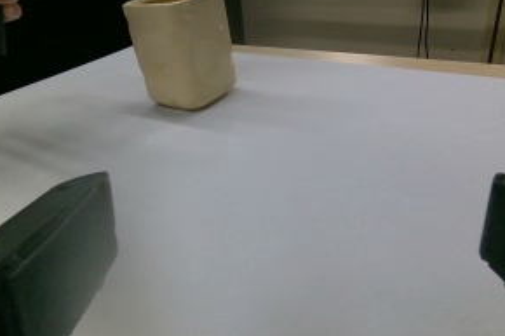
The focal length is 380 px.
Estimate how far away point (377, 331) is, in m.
0.164
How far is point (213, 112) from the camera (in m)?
0.389
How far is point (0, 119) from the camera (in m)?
0.452
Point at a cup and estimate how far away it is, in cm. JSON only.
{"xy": [181, 47], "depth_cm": 35.6}
